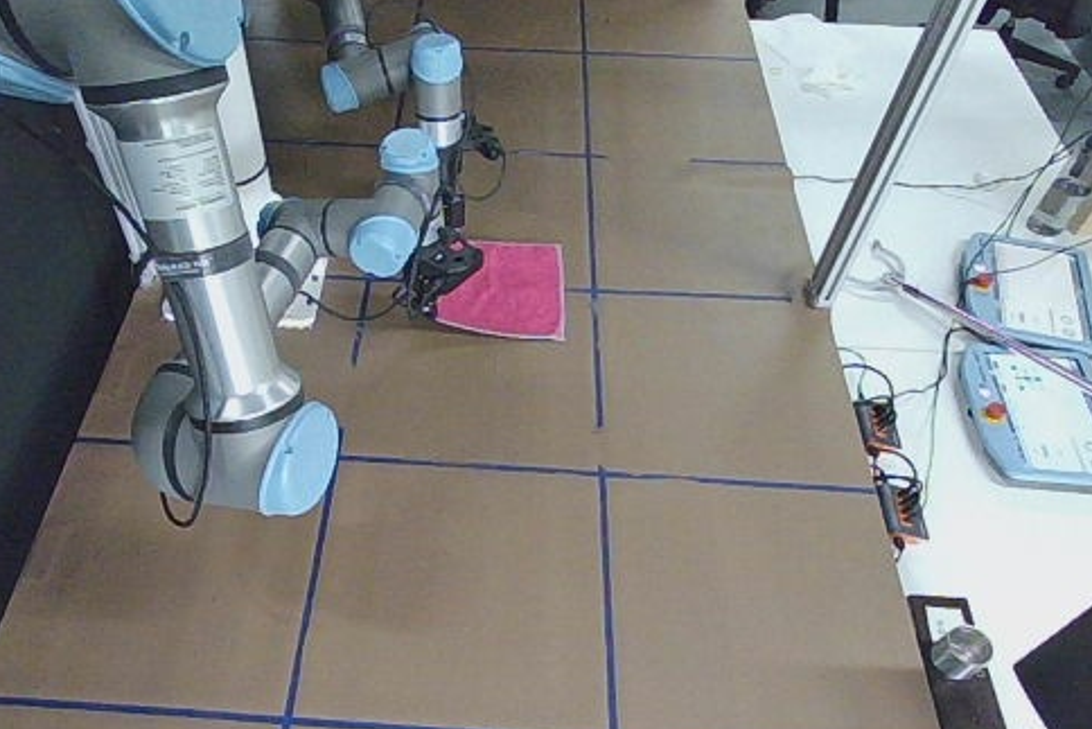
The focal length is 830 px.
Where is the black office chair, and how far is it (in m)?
(1038, 3), 3.005 m
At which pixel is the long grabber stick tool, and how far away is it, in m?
(899, 276), 1.618 m
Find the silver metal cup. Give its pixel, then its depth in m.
(964, 651), 1.086 m
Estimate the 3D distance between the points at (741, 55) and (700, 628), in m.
1.50
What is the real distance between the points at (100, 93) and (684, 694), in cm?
88.8
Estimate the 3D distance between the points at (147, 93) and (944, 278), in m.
1.58
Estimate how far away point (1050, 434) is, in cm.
135.3
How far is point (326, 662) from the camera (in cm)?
106.6
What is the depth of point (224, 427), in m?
0.79
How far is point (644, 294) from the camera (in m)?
1.46
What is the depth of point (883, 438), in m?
1.37
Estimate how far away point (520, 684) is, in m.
1.05
